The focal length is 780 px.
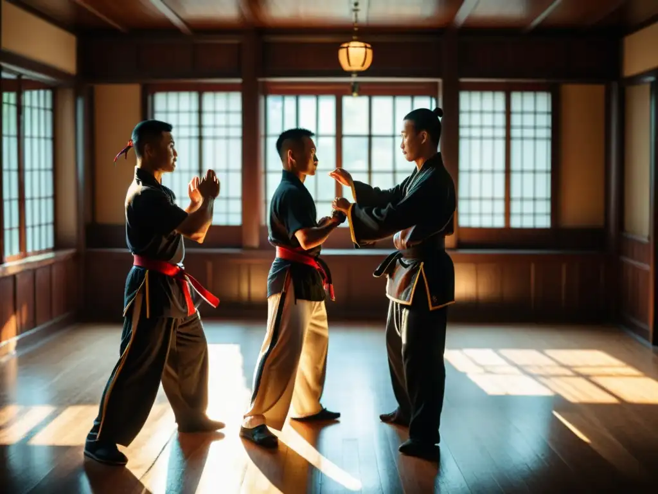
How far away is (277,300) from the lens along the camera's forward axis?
11.5ft

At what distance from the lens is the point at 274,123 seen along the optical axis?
705 centimetres

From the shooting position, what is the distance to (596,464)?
3219 millimetres

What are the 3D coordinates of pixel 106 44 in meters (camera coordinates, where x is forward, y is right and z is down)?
(6.74, -1.93, -1.76)

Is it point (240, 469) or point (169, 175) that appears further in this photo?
point (169, 175)

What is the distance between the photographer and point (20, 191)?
587cm

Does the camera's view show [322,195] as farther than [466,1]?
Yes

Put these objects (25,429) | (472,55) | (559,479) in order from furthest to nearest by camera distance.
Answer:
(472,55)
(25,429)
(559,479)

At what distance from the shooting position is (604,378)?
474cm

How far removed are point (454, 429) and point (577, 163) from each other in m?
4.03

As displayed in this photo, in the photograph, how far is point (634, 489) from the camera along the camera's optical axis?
9.66 ft

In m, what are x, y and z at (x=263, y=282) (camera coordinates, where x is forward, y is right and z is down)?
(6.86, -0.58, 0.31)

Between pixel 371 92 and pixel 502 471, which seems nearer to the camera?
pixel 502 471

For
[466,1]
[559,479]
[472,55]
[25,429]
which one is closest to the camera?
[559,479]

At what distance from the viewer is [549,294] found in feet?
22.2

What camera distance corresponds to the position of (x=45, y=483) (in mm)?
2967

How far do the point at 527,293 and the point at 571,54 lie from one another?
2.11m

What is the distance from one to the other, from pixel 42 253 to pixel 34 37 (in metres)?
1.70

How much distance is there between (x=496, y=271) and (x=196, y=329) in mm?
3896

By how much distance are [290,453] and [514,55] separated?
460 cm

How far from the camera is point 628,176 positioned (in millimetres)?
6570

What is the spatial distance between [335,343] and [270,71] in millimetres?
2523

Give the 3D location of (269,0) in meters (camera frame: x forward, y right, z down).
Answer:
(5.66, -0.43, -1.80)
